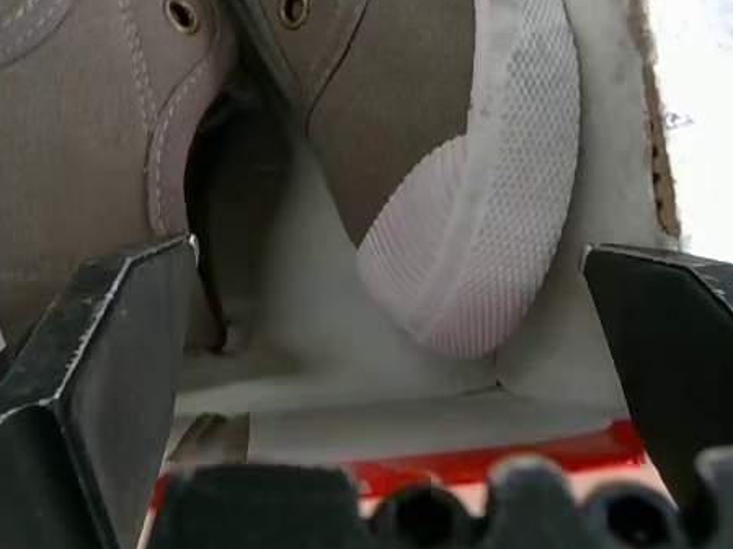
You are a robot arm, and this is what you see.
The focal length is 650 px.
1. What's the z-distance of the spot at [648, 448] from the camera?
approximately 89 mm
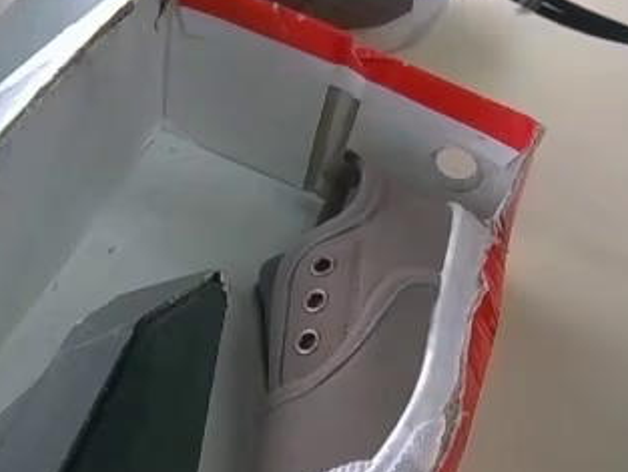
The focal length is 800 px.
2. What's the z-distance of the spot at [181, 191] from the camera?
approximately 333 mm
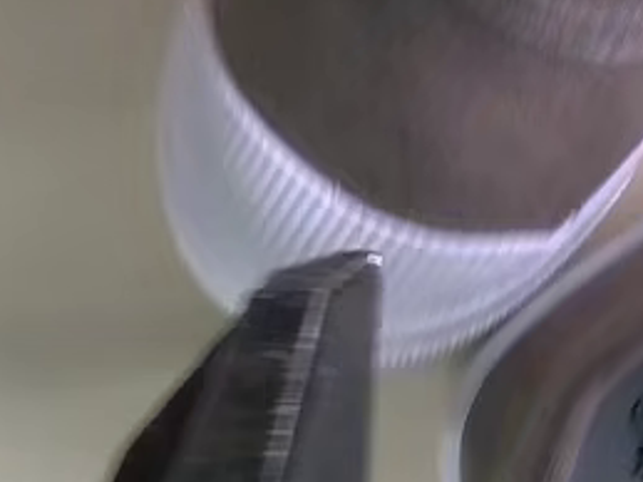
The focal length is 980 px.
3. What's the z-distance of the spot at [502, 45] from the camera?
approximately 117 mm
